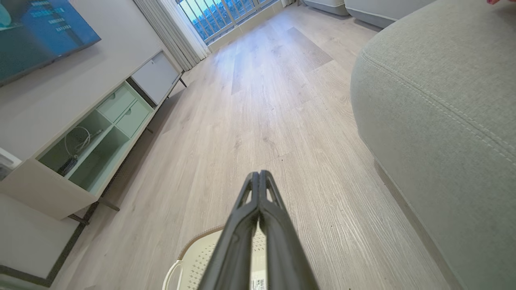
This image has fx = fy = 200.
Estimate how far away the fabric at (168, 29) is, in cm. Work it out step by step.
Real size ≈ 51.2 cm
Edge pixels: (159, 36), (184, 18)
Size in pixels = √((184 − 159)² + (36 − 18)²) = 31 px
Depth = focal length × real size ÷ size in pixels = 200 × 51.2 ÷ 31 = 330.3 cm
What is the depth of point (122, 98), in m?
1.584
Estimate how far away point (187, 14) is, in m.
3.429
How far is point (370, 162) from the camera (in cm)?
61.6
